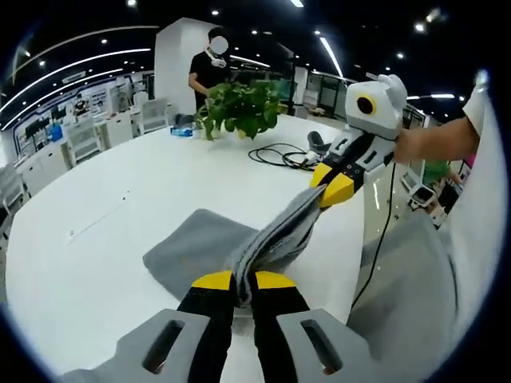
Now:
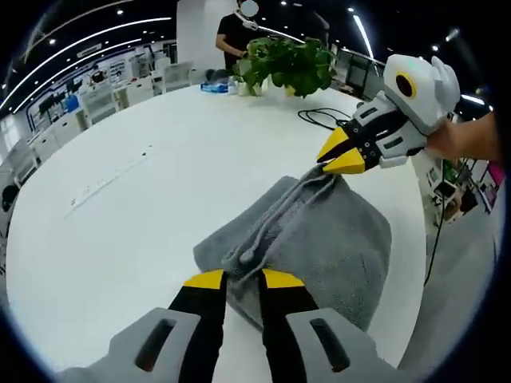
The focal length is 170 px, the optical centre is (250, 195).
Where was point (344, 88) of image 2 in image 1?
[315, 110]
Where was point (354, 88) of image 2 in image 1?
[325, 109]
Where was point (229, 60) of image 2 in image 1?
[199, 98]
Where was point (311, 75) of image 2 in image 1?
[258, 118]
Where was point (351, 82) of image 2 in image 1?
[322, 104]
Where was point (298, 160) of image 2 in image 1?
[236, 199]
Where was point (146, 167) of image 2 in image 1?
[127, 209]
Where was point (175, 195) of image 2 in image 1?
[146, 230]
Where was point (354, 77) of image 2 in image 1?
[325, 99]
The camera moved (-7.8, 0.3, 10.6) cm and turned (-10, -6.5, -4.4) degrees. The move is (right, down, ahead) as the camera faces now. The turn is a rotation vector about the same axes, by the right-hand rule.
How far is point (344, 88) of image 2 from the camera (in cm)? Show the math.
Match in image 1: (315, 110)
Lens distortion: too large to triangulate
Depth by eye ≈ 450.6 cm
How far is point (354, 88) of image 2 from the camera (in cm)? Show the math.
Match in image 1: (325, 109)
Lens distortion: too large to triangulate
Depth by eye ≈ 430.7 cm
